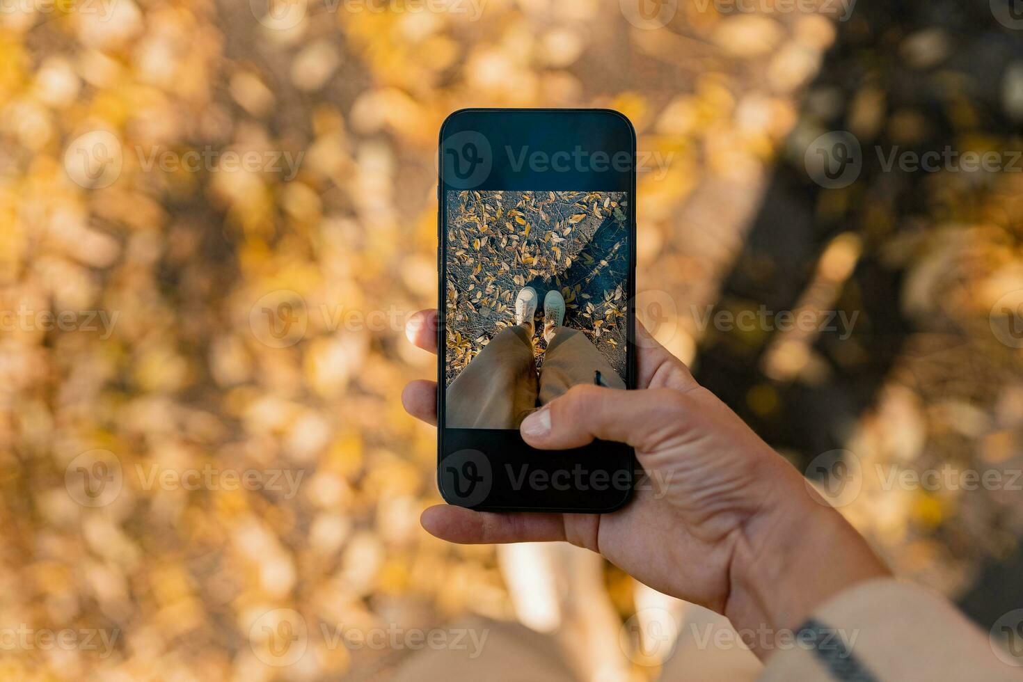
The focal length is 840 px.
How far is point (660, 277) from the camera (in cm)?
42.6
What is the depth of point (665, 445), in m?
0.271
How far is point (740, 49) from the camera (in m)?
0.426
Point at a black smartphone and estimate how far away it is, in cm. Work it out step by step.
Position in the image: (532, 302)
Endpoints: (522, 510), (541, 111)
Apparent size = √((541 - 522)² + (510 - 111)²) = 399 px
True size ≈ 14.6 cm
Depth = focal length × true size / apparent size = 840 × 14.6 / 399 = 30.7 cm
